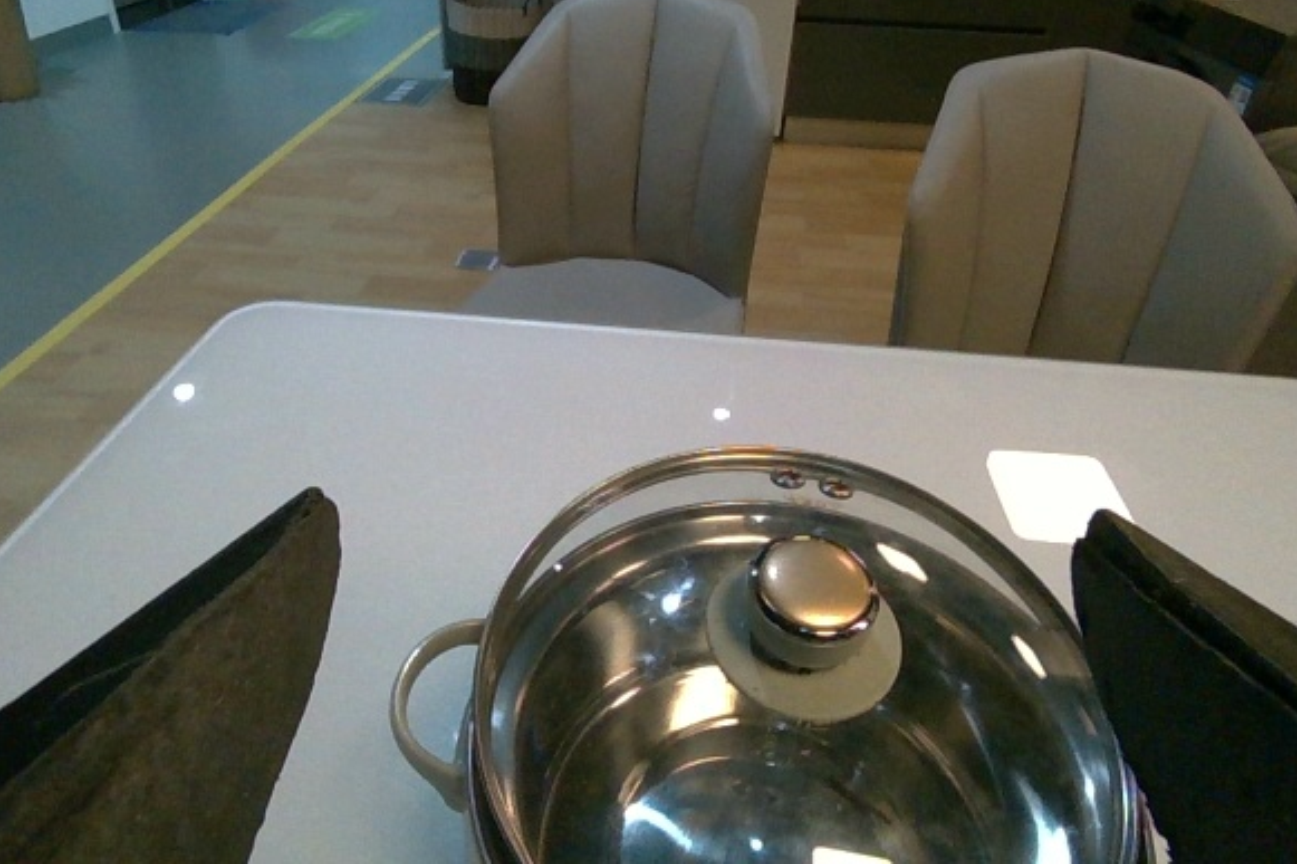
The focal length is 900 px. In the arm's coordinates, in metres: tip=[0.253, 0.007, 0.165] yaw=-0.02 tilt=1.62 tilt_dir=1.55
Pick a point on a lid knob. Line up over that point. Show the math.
Lid knob: pixel (815, 599)
Where the gripper would land: below the image
Error right in the image ≈ 0.062 m
Error up in the image ≈ 0.146 m
Image right, in the arm's axes = (cos(yaw), sin(yaw)) = (cos(-0.02), sin(-0.02)) = (1.000, -0.020)
Image up, in the arm's axes = (-sin(yaw), cos(yaw)) = (0.020, 1.000)
Move = error right · image right + error up · image up = 0.062 · (1.000, -0.020) + 0.146 · (0.020, 1.000) = (0.065, 0.145) m
Target = tip + move = (0.253, 0.007) + (0.065, 0.145) = (0.318, 0.152) m
Length of the move = √(0.065² + 0.145²) = 0.159 m
Lined up already (within 0.02 m)? 0.159 ≥ 0.02, so no
